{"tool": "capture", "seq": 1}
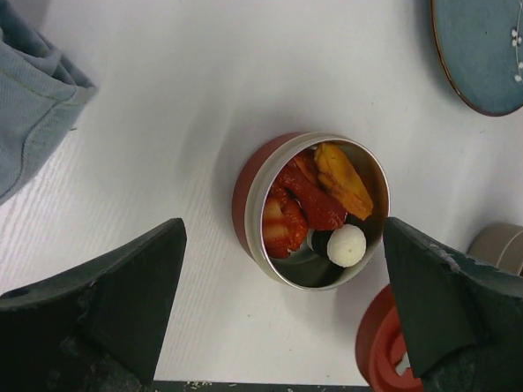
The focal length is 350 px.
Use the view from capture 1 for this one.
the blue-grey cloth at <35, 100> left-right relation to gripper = Left.
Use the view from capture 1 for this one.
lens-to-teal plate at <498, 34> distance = 36.9 cm.
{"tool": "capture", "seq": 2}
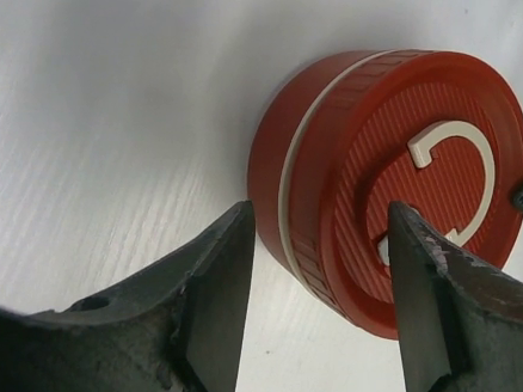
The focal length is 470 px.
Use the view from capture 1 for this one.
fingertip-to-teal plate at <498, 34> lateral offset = Right: 23.3 cm.
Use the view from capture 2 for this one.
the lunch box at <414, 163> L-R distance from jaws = Right: 3.5 cm.
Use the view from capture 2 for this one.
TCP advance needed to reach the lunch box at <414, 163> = 2.6 cm.
